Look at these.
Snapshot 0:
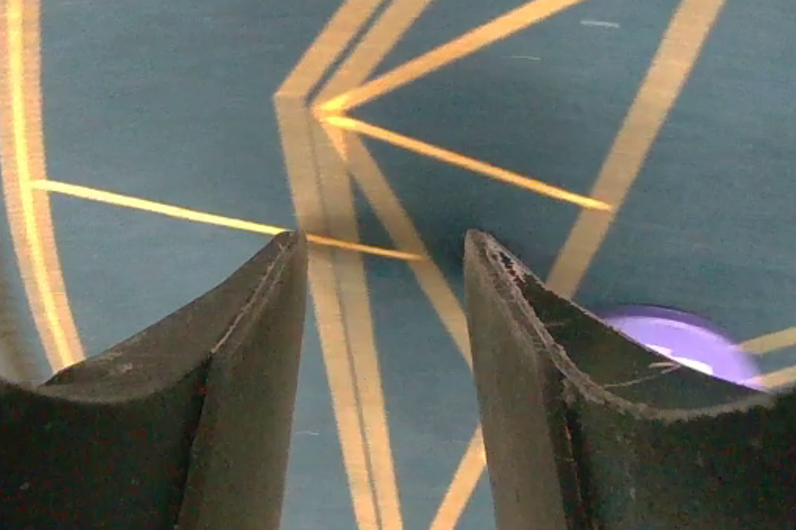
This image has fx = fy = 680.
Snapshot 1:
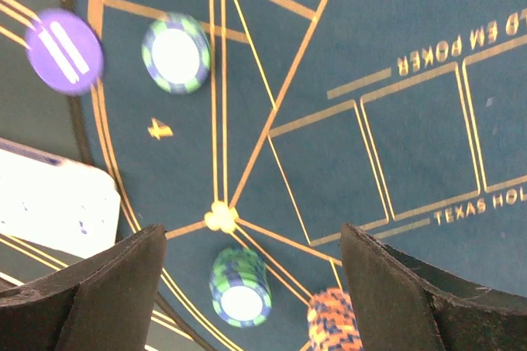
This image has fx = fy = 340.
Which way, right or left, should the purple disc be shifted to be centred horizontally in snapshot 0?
Left
